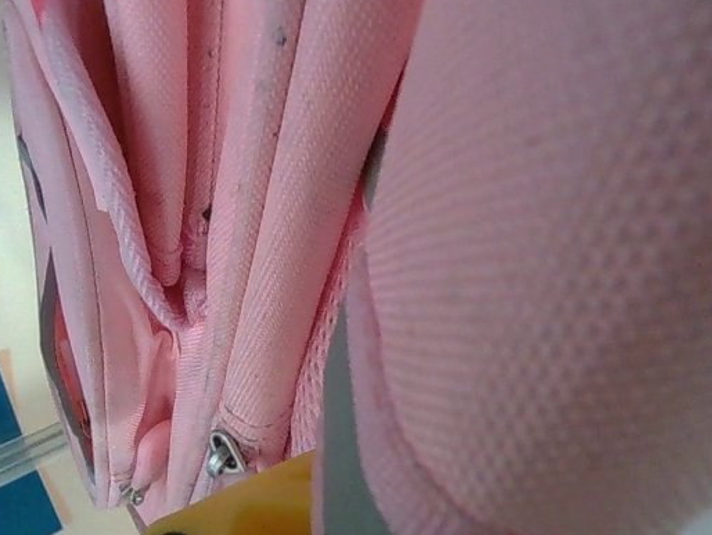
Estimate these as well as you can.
The scene depth at the spot at [358, 126] is 9.7 centimeters.
The direct distance between the spot at [365, 107] and the spot at [269, 507] works out to 6.5 centimeters.
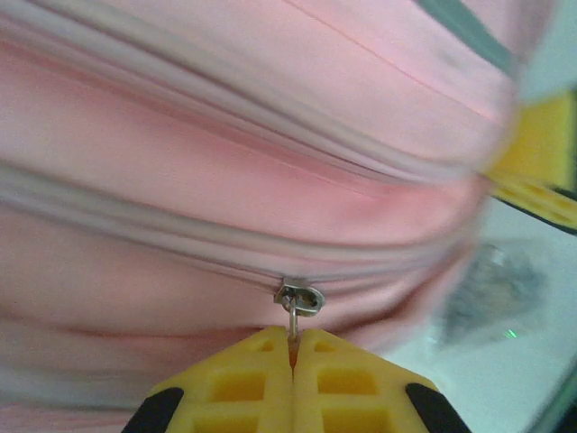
The scene depth at the spot at [537, 385] is 33.8 centimeters.
The direct distance between the spot at [538, 110] and the spot at [556, 381] works out to 35.8 centimeters.
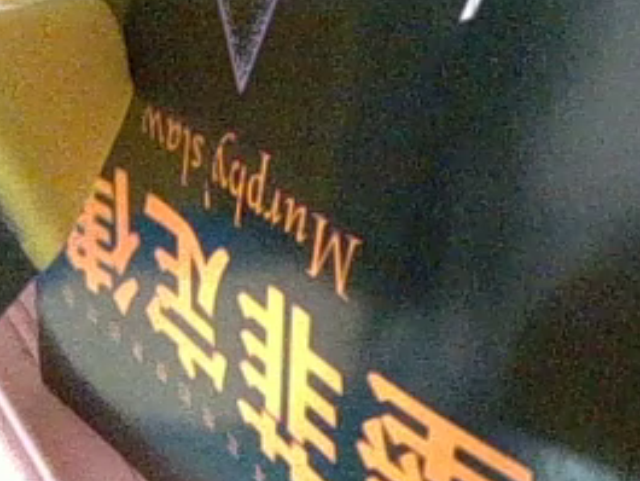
The scene depth at the spot at [257, 267] is 13.2 centimeters.
The direct distance between the spot at [240, 472] and the spot at [257, 238] works out to 4.3 centimeters.
